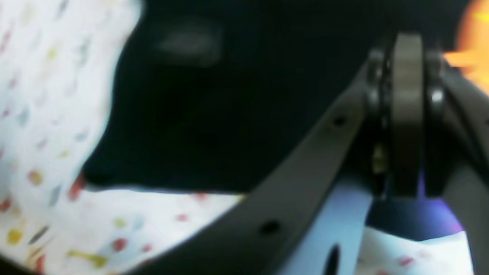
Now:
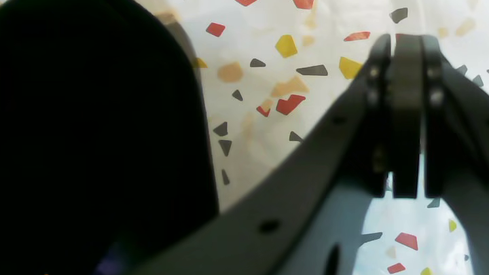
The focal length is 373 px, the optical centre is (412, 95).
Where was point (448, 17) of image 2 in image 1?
out of view
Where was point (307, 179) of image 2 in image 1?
on the gripper
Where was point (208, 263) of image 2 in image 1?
on the gripper
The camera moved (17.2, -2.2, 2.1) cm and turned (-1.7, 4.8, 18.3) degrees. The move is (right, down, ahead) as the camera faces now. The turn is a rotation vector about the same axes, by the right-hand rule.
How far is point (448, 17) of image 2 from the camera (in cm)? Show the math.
Same point in image 1: out of view, so can't triangulate
Depth ~ 20.8 cm
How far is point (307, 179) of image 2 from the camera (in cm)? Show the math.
Same point in image 1: it moves with the camera, so can't triangulate
Depth ~ 6.8 cm
